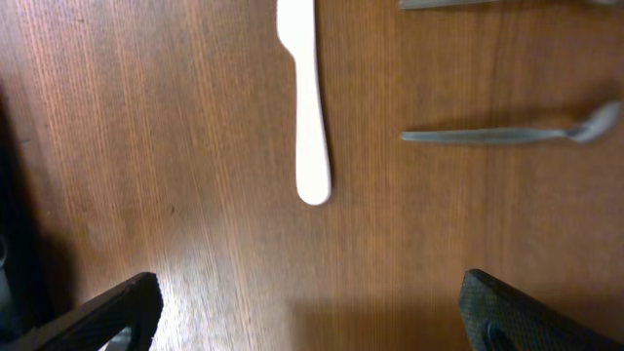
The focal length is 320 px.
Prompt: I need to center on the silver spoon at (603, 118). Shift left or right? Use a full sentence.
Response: To center on the silver spoon at (603, 118), the arm must translate right.

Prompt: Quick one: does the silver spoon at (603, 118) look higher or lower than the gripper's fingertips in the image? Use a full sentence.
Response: In the image, the silver spoon at (603, 118) appears higher than the gripper's fingertips.

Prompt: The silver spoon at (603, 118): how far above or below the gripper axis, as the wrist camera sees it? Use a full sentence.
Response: On the wrist cam picture, the silver spoon at (603, 118) is away from where the fingers aim, vertically, by 1.7 cm up.

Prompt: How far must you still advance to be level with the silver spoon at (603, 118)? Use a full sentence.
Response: Looking down the gripper's axis, the fingertips are behind the silver spoon at (603, 118) by 12.8 cm.

